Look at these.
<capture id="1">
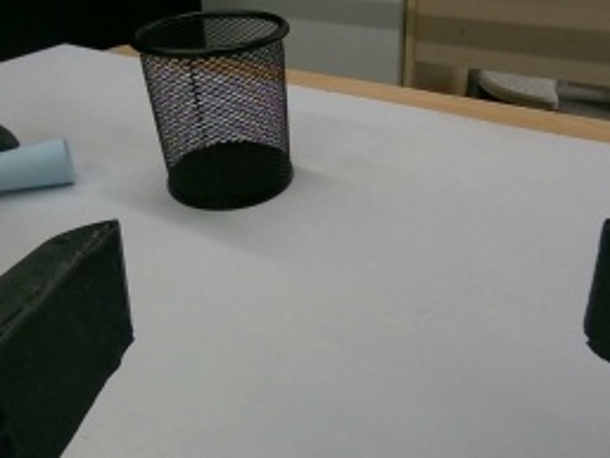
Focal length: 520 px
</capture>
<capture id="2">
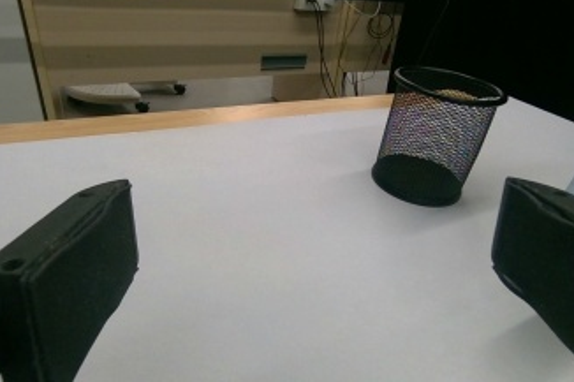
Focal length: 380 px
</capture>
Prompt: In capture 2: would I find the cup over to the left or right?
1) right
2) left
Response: 1) right

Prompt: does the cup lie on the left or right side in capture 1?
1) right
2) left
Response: 2) left

